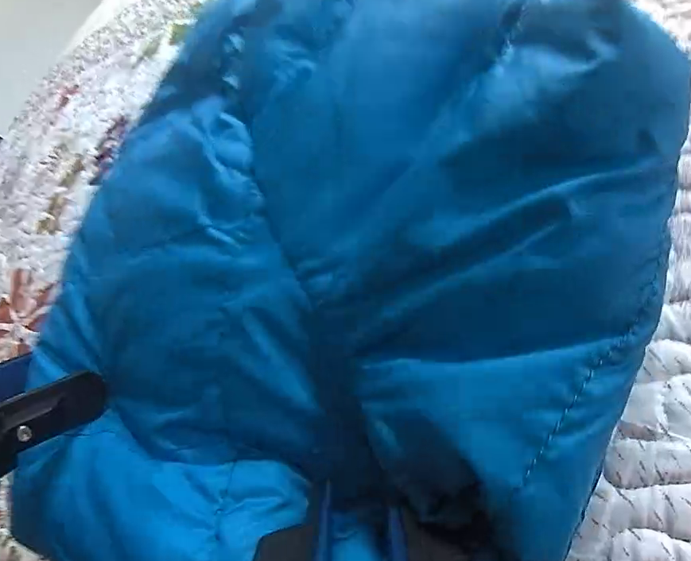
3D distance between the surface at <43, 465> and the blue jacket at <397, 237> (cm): 13.9
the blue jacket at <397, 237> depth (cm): 11.1
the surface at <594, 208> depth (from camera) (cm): 9.4
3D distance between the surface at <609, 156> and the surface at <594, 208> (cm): 1.4
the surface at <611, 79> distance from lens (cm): 9.1
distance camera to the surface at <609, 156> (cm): 9.6
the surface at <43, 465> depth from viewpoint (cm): 13.7
